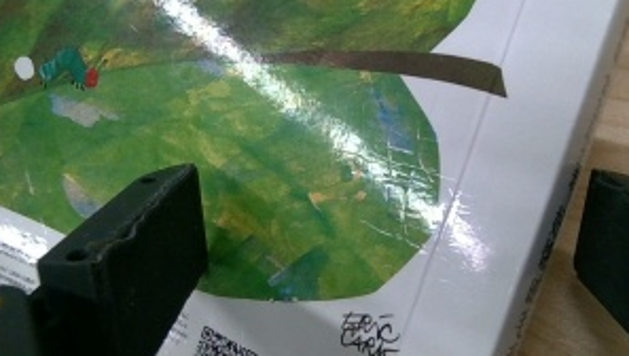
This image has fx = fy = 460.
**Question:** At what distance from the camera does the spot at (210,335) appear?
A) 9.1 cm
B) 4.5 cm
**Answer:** A)

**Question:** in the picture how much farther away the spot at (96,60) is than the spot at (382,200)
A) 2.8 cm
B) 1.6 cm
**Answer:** A)

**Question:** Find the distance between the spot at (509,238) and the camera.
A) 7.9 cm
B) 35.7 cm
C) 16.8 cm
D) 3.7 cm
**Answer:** A)

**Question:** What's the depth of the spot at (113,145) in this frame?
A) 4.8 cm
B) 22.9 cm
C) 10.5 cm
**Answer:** C)

